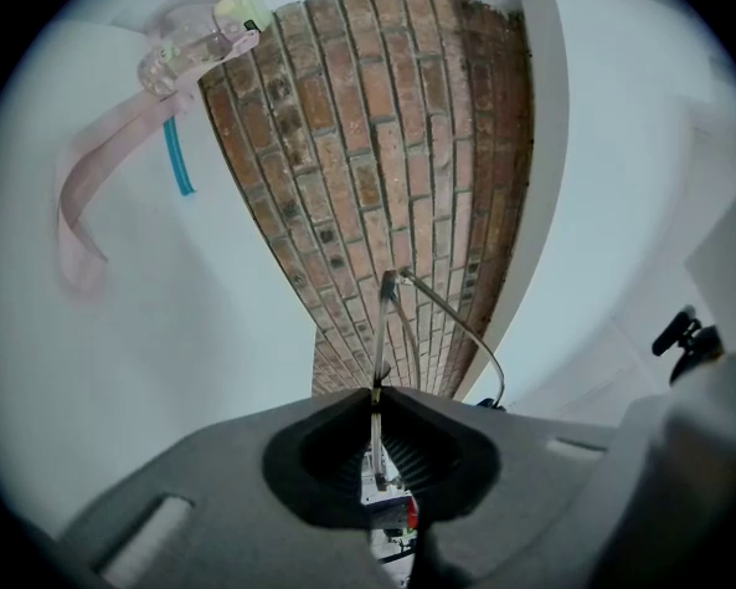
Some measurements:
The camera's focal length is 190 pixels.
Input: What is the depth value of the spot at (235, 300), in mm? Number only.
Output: 296
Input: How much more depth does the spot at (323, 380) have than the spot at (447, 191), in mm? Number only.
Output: 560
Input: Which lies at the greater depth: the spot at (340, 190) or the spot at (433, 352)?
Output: spot at (433, 352)
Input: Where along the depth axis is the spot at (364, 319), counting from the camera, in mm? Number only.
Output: 676
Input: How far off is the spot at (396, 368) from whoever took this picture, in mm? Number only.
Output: 1006
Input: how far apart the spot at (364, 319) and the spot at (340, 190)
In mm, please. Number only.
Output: 437
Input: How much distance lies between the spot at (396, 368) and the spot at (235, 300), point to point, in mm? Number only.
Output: 910
